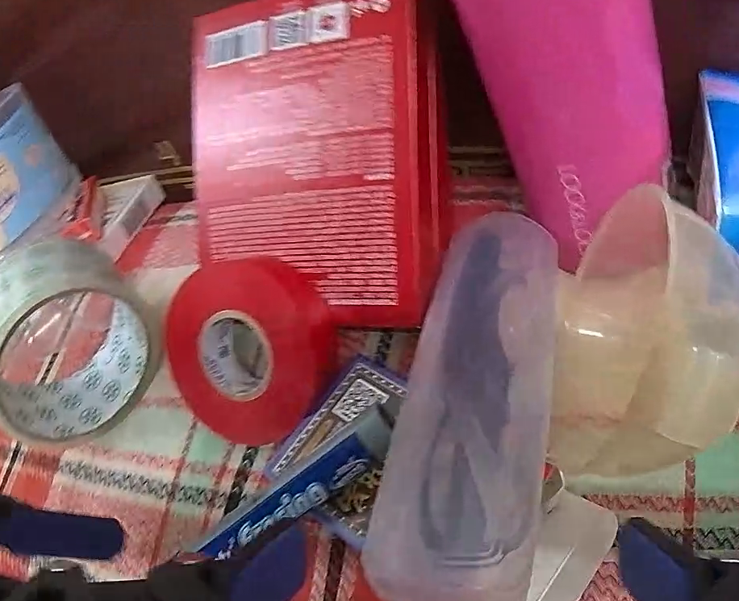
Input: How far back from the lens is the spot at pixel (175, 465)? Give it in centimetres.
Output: 24.8
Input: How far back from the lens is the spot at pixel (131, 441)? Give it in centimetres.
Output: 26.4
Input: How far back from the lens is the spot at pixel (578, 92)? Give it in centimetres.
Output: 17.6
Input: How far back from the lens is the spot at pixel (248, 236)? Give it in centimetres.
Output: 23.8
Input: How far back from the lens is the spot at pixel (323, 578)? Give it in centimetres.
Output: 19.9
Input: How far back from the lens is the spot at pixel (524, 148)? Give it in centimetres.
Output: 20.7
